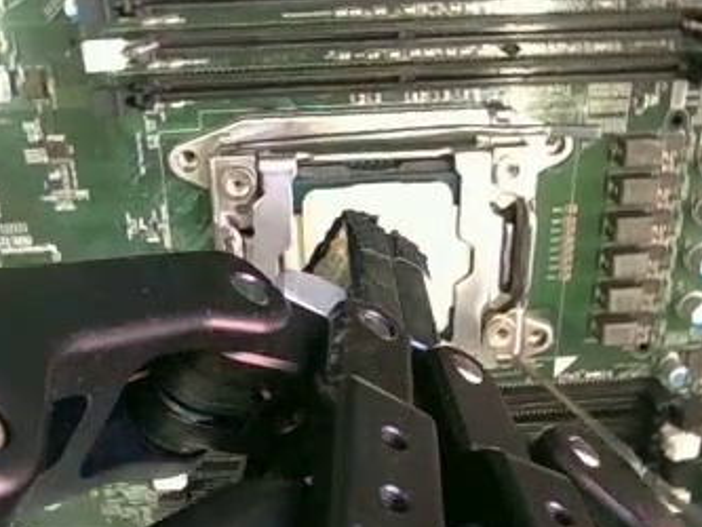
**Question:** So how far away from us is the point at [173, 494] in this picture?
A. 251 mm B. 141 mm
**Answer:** A. 251 mm

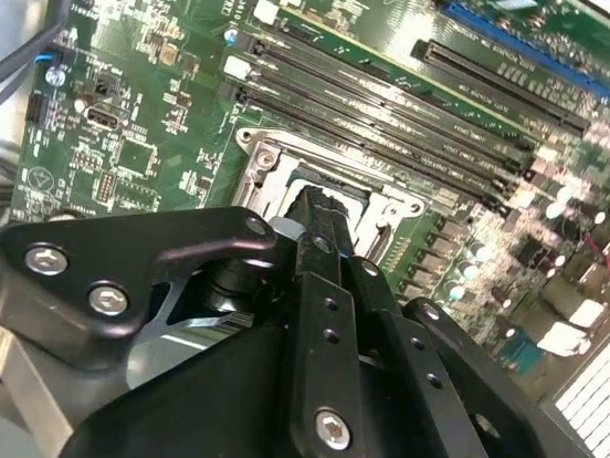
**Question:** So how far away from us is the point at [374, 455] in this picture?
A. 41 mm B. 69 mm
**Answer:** B. 69 mm

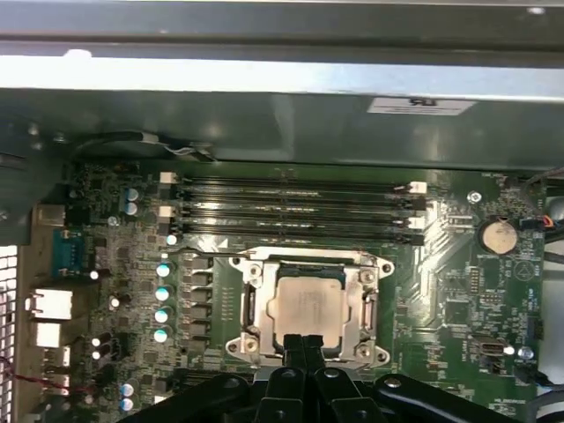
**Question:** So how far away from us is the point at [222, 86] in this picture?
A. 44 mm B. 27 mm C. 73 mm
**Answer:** C. 73 mm

